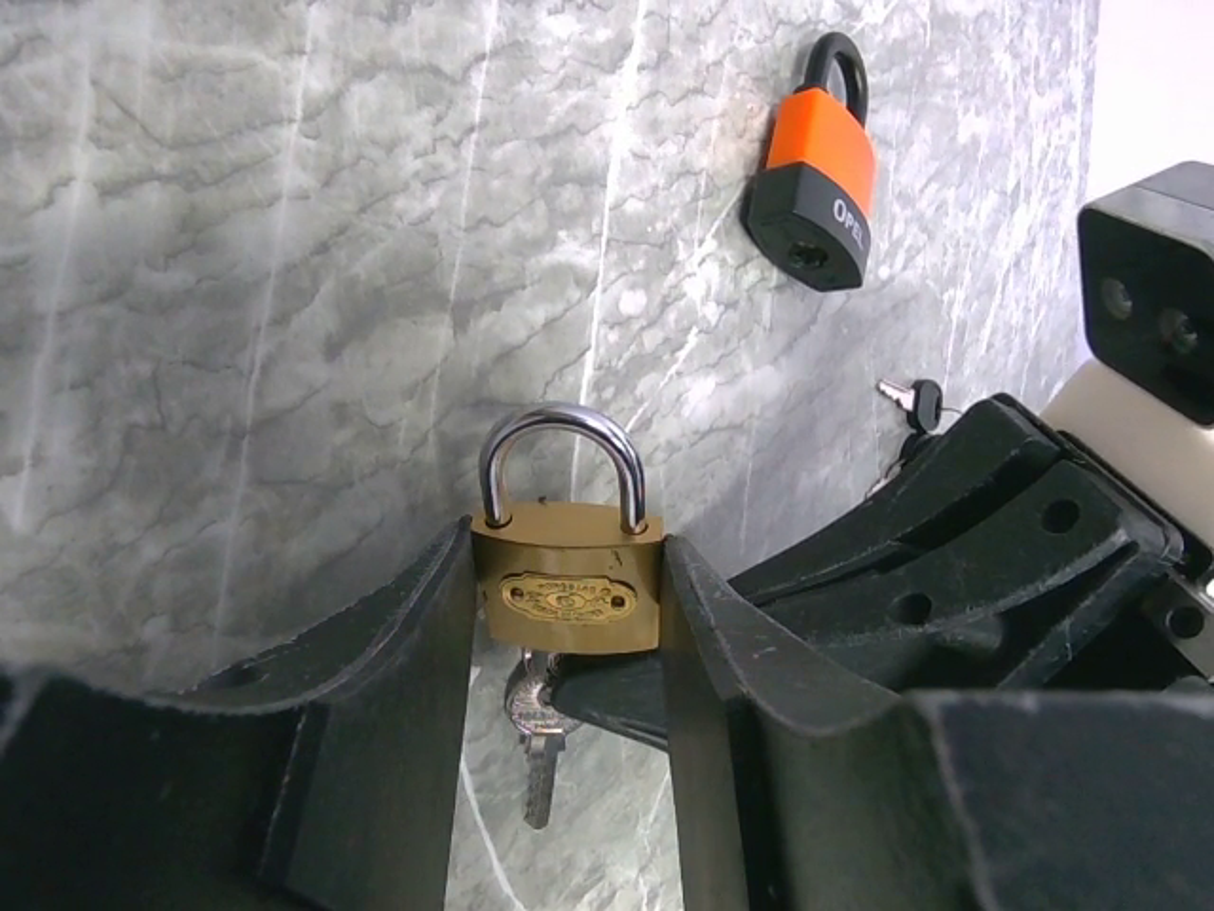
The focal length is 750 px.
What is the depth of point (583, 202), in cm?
17.0
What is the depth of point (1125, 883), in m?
0.03
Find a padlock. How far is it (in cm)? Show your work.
Location: (566, 570)
Endpoints: (473, 528), (661, 528)
Apparent size = 661 - 473 = 188 px
Actual size ≈ 3.6 cm
Distance = focal length · actual size / apparent size = 750 · 3.6 / 188 = 14.4 cm
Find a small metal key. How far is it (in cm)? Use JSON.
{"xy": [541, 725], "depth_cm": 17.9}
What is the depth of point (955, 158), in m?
0.32
